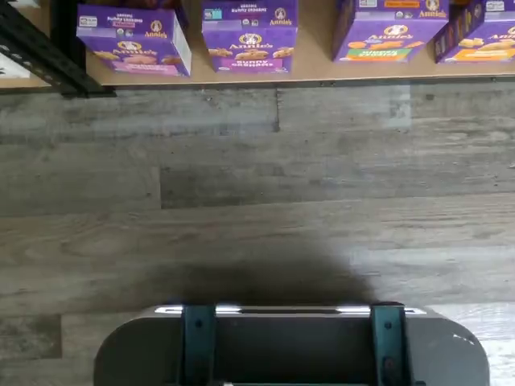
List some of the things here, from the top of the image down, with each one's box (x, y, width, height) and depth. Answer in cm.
- purple snack box: [202, 0, 97, 73], 72.4 cm
- purple snack box: [333, 0, 116, 62], 74.3 cm
- purple snack box: [435, 0, 80, 63], 72.9 cm
- black metal shelf frame: [0, 0, 116, 97], 75.2 cm
- purple snack box: [76, 5, 116, 71], 70.5 cm

